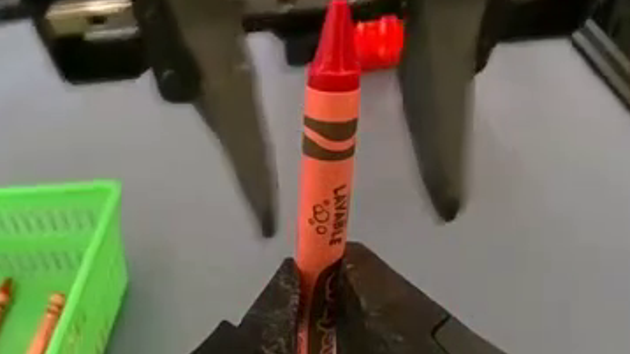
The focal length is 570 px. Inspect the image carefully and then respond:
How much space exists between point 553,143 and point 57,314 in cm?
28.2

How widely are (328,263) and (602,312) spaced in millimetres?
206

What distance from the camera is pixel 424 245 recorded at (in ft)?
0.950

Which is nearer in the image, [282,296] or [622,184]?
[282,296]

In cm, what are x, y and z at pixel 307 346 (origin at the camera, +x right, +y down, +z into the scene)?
(-0.2, 2.7, 9.2)

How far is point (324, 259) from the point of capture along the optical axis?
0.300 feet

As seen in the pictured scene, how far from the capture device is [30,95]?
431mm

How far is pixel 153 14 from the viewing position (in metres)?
0.148

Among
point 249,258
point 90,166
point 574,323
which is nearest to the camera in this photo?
point 574,323

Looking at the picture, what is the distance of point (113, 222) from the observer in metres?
0.247

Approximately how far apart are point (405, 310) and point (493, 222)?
0.233 m

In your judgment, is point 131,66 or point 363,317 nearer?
point 363,317

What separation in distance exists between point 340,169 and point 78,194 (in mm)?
202

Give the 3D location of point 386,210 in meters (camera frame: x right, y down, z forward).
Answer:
(0.036, 0.018, 0.309)

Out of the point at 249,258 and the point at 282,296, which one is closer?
the point at 282,296

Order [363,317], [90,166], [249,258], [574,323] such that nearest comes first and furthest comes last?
1. [363,317]
2. [574,323]
3. [249,258]
4. [90,166]

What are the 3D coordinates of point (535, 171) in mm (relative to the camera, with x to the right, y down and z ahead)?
(116, -3, 322)

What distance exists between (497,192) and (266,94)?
0.170 metres

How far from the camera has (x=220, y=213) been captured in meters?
0.317

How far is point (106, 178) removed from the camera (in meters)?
0.348

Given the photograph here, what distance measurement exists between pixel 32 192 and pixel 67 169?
4.26 inches

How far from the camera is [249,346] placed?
6.6cm

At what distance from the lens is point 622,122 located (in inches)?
13.68
